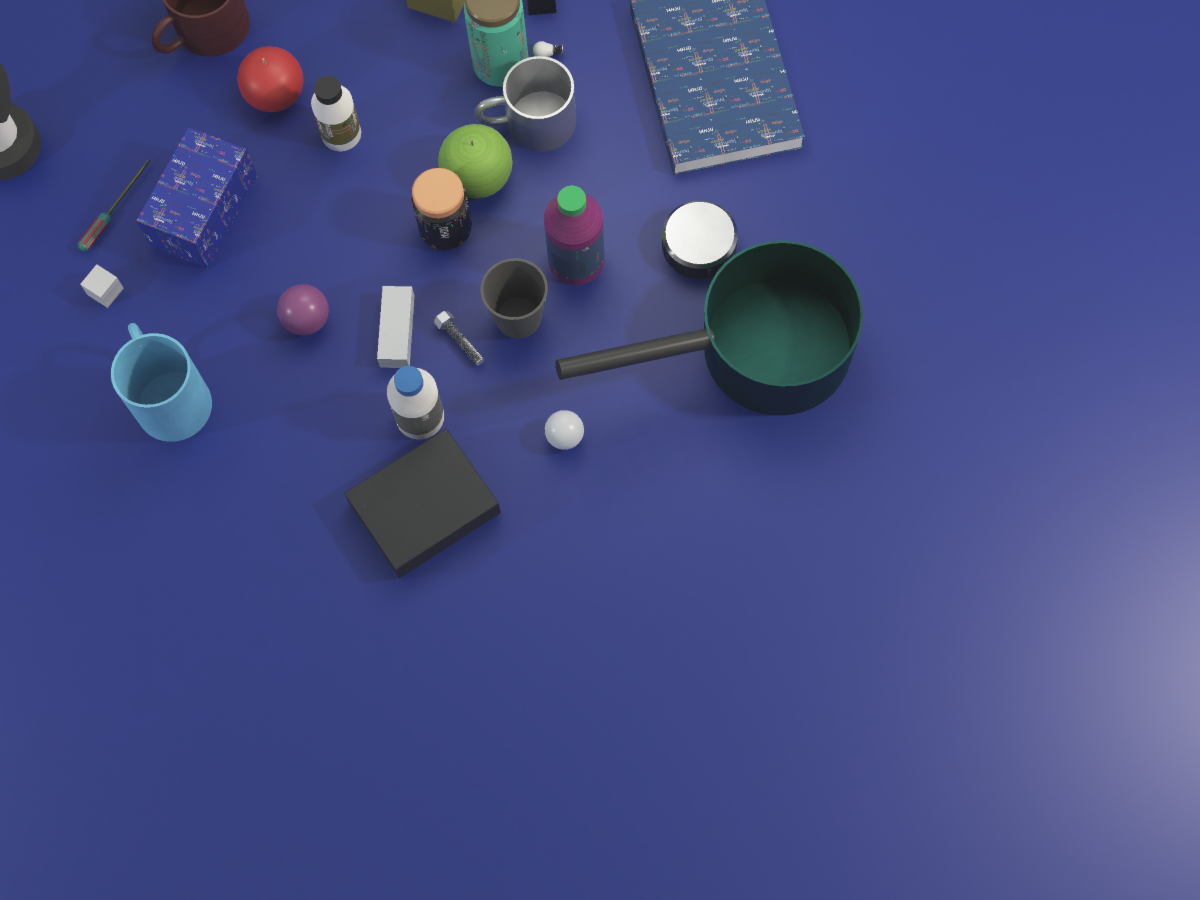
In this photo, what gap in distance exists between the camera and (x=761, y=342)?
6.978 feet

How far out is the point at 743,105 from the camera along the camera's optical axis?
220.0 cm

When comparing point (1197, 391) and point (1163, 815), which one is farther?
point (1197, 391)

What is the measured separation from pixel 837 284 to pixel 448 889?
768 millimetres

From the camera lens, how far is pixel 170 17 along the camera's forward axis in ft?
7.228

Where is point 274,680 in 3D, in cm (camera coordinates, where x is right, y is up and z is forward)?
(-34.4, -24.4, 201.5)

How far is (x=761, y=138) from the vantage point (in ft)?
7.169

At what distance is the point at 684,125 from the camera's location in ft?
7.195

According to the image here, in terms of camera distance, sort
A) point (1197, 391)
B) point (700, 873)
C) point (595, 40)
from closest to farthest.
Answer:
point (700, 873)
point (1197, 391)
point (595, 40)

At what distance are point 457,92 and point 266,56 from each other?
22.4 cm

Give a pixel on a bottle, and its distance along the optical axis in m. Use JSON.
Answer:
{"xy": [415, 402], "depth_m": 2.018}

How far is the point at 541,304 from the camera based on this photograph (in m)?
2.067

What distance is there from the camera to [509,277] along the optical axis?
6.934ft

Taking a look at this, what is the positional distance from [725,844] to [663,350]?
1.697ft

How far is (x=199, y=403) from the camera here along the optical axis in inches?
81.60

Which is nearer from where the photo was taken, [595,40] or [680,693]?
[680,693]

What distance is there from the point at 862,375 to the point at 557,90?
0.492m

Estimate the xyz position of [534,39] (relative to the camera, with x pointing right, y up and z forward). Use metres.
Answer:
(-0.078, 0.488, 2.267)
